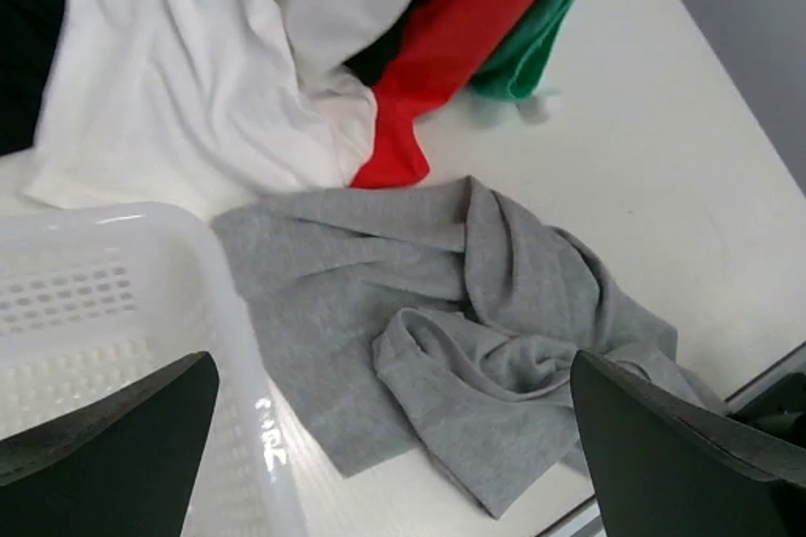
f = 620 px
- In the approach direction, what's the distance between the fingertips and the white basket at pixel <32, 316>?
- 13.0 cm
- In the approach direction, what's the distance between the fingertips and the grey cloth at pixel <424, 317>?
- 16.9 cm
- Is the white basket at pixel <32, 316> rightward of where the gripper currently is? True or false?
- false
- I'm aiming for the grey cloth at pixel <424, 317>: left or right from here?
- right
